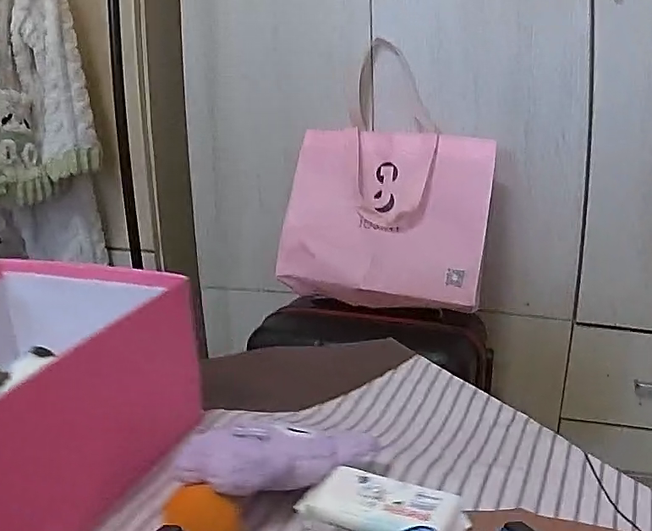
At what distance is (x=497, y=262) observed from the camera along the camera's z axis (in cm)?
103.3

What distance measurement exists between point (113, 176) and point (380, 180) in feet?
2.284

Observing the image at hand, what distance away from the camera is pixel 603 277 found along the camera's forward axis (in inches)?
38.57

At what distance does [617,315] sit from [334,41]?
65.6 cm

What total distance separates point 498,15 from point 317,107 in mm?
338

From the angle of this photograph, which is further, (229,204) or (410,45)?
(229,204)

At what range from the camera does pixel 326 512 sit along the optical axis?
12.82 inches

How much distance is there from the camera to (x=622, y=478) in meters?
0.367

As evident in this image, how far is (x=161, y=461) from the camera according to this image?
1.318ft

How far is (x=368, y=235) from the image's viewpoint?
0.953m

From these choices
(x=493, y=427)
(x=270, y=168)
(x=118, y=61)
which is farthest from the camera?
(x=270, y=168)

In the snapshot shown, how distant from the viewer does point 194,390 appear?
442mm

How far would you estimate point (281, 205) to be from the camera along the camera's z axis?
113.0 cm

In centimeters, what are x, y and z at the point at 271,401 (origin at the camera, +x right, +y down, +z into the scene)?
(-4.5, 10.9, 50.4)

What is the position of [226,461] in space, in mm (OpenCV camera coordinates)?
(-52, 99, 311)

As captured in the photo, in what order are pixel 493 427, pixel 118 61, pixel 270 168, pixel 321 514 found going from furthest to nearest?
pixel 270 168 > pixel 118 61 > pixel 493 427 > pixel 321 514

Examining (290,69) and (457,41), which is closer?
(457,41)

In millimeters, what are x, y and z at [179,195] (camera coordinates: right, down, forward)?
(-327, -165, 1403)

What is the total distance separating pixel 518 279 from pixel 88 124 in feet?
2.901

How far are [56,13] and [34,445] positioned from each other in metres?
1.136

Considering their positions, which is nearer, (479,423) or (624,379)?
(479,423)

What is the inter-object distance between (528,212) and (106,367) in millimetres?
805

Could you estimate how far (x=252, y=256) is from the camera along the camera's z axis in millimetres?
1176
